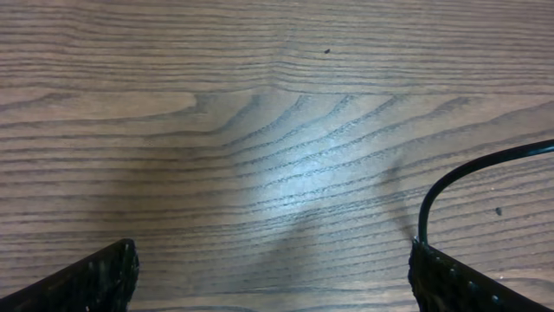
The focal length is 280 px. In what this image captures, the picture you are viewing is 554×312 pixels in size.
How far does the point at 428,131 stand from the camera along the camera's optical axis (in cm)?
19.1

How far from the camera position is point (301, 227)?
0.175m

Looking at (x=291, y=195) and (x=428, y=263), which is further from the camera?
(x=291, y=195)

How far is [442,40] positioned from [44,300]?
9.72 inches

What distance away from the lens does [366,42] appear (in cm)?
19.4

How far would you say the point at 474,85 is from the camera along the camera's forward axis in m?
0.199

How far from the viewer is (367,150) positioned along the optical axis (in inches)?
7.29

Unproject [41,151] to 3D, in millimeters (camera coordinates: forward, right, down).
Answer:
(164, -139, -3)

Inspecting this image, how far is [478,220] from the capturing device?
18.9cm

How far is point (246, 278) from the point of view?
168 millimetres

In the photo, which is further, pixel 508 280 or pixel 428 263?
pixel 508 280

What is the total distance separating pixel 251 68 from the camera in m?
0.183

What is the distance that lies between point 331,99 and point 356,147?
3.6 centimetres

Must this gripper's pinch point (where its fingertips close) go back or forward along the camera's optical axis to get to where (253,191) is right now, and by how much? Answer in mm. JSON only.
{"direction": "forward", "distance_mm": 79}

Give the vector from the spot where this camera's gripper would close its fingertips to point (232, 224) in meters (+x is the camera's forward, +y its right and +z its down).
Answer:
(0.076, -0.027, 0.007)

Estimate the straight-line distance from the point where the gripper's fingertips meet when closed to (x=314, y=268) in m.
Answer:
0.089

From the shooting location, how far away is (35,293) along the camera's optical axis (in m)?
0.059

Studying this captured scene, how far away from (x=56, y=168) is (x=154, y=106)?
0.067m

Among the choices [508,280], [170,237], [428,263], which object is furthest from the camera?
[508,280]

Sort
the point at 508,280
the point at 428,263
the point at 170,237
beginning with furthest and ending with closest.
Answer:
1. the point at 508,280
2. the point at 170,237
3. the point at 428,263

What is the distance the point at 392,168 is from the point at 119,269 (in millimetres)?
162

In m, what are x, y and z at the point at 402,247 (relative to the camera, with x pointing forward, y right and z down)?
(0.181, 0.081, 0.059)

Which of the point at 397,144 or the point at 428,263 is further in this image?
the point at 397,144

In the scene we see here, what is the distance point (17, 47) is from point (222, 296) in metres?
0.195

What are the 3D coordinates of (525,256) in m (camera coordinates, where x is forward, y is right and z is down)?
(0.190, 0.168, 0.068)

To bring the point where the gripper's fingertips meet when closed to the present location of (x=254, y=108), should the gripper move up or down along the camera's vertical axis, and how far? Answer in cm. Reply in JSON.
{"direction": "up", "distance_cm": 6.4}

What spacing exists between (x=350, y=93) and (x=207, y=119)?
0.095 meters
